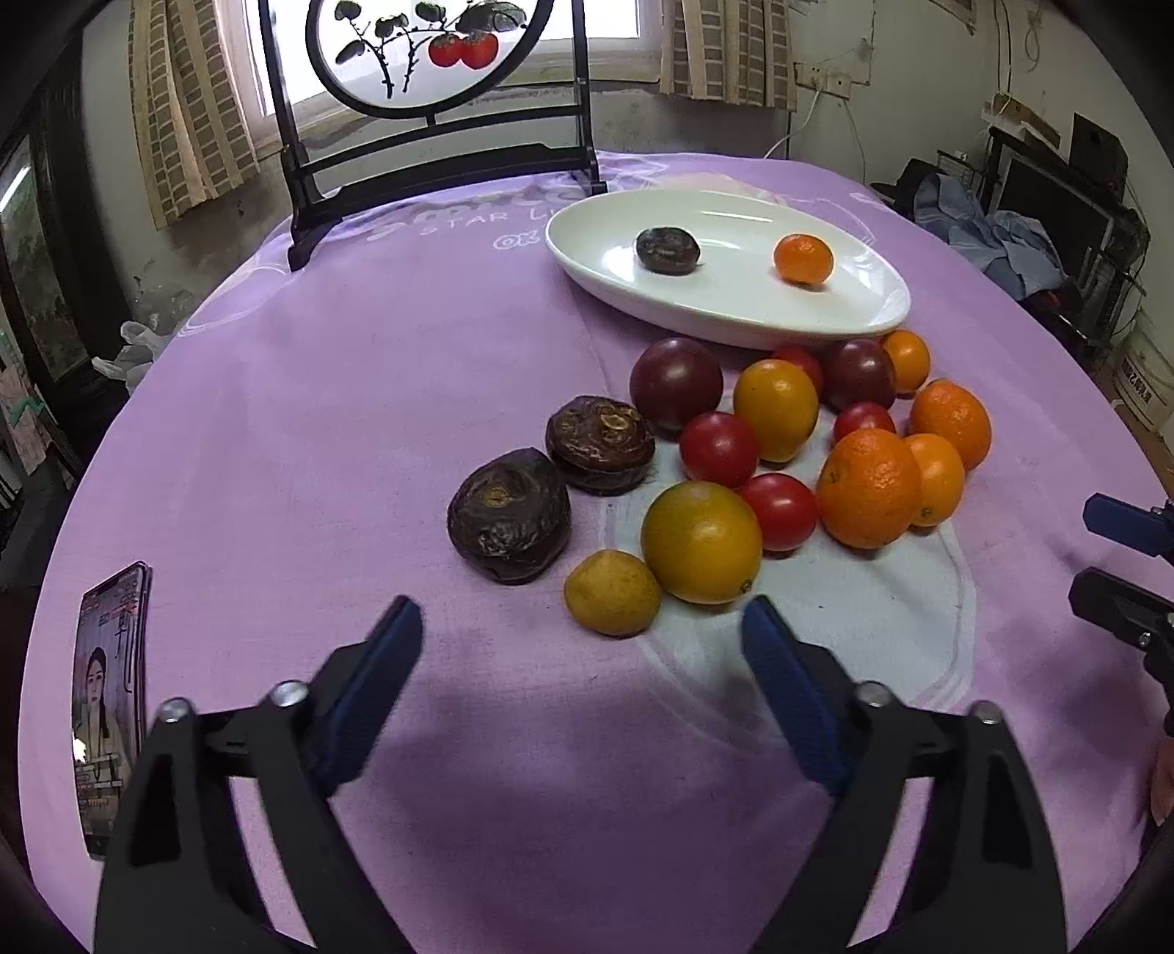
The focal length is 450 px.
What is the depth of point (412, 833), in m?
0.10
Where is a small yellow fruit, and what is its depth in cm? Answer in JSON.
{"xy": [613, 593], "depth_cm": 12.5}
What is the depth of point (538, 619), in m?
0.14
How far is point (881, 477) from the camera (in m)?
0.13
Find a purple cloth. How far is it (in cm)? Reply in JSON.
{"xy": [366, 410], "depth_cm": 21.3}
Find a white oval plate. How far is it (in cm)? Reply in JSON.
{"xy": [843, 309], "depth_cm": 25.0}
